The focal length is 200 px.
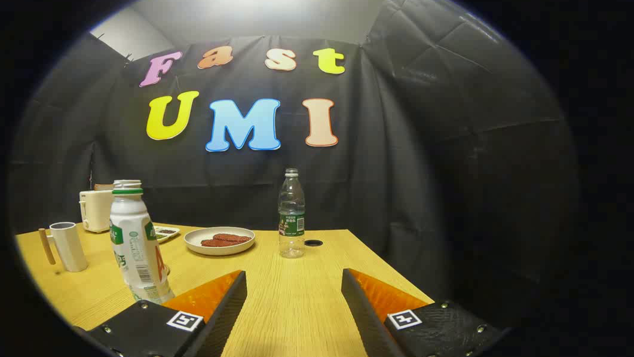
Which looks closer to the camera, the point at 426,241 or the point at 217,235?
the point at 217,235

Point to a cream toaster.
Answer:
[96, 210]

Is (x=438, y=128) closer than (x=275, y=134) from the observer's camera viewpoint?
Yes

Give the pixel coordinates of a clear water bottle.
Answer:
(292, 214)

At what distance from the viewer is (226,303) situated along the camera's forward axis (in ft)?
0.261

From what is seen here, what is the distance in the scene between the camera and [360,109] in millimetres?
977

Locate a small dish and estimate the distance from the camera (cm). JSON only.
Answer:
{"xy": [165, 232], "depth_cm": 47.7}

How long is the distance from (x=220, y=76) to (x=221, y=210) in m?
0.863

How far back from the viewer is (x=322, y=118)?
3.099 feet

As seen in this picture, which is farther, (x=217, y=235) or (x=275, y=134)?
(x=275, y=134)

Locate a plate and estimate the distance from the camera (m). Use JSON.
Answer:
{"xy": [220, 240], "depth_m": 0.465}

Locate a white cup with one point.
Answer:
(69,246)

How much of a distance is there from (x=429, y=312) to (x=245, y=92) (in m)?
1.106

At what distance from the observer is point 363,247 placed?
50.1cm

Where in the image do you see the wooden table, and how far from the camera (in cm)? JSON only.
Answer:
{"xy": [292, 326], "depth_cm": 17.0}

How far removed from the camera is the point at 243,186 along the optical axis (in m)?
0.861

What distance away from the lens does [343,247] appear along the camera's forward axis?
506mm

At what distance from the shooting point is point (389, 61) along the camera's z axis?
2.684ft

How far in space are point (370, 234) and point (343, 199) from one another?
0.233 metres

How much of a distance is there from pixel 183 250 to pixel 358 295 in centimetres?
49.6

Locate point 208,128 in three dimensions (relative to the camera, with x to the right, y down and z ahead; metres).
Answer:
(-0.535, -0.301, 0.850)

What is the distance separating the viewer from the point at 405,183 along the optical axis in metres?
0.772

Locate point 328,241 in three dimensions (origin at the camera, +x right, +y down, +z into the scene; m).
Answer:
(0.039, 0.215, 0.556)
